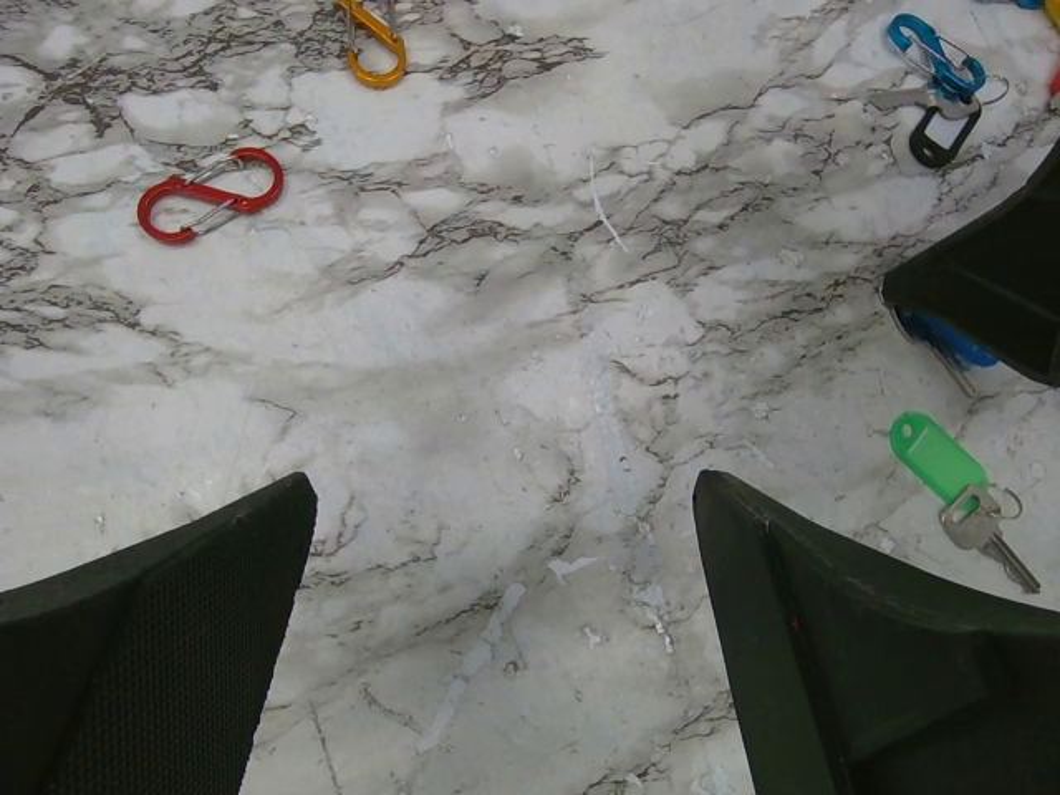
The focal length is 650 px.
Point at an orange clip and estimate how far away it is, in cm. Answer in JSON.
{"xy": [370, 78], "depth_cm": 24.6}
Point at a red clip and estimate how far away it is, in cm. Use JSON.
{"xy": [178, 186], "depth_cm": 22.4}
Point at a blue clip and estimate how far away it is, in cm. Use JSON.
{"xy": [906, 32], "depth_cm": 30.4}
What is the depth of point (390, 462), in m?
0.228
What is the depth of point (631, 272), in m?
0.257
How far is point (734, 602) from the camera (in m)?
0.122
